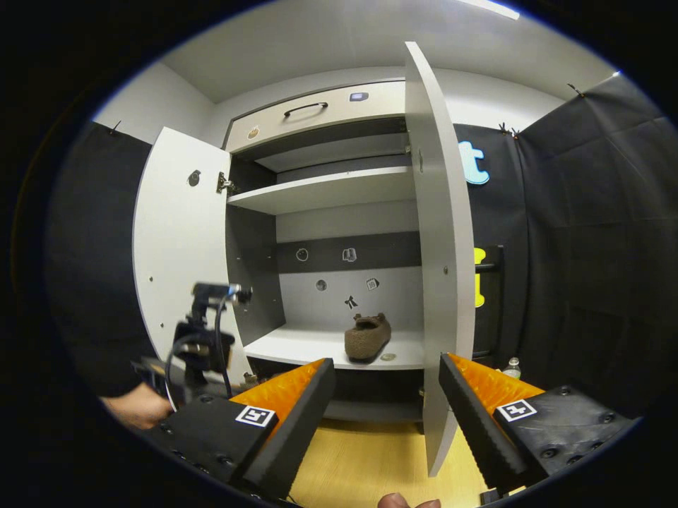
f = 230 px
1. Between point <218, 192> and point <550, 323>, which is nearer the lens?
point <218, 192>
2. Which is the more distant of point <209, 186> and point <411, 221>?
point <411, 221>
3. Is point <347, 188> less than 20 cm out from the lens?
no
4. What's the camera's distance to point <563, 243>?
about 60.4 cm
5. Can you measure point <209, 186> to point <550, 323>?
about 138.8 cm
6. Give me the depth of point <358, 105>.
about 42.7 cm
